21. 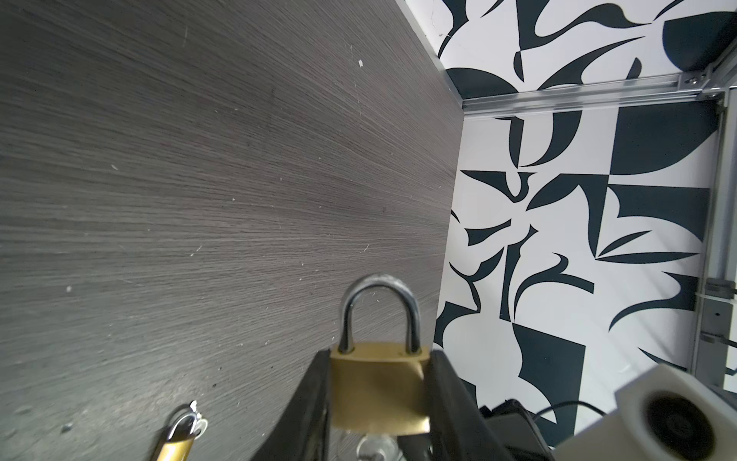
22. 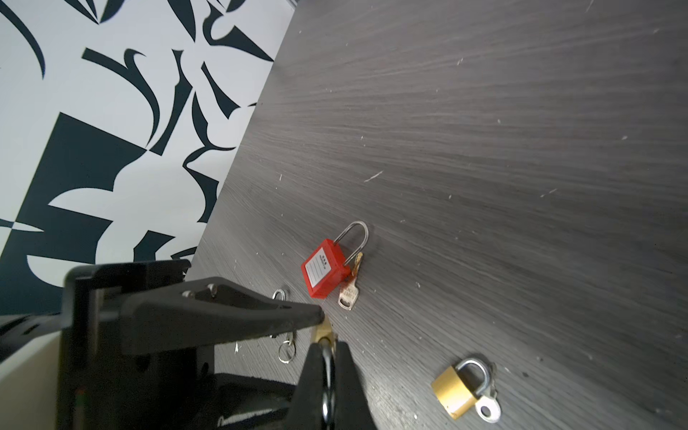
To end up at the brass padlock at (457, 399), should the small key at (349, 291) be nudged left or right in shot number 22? right
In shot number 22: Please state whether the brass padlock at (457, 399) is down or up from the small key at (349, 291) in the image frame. down
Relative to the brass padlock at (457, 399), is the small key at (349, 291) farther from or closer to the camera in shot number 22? farther
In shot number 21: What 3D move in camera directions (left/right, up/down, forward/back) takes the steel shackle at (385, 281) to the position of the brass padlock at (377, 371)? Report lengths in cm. left: 0.3, then down: 2.5, then back: 0.6
